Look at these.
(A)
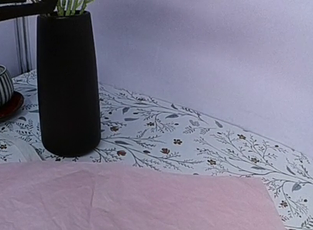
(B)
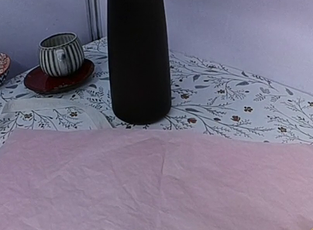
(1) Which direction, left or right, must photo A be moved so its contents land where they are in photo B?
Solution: Right.
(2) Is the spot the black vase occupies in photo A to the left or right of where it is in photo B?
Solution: Left.
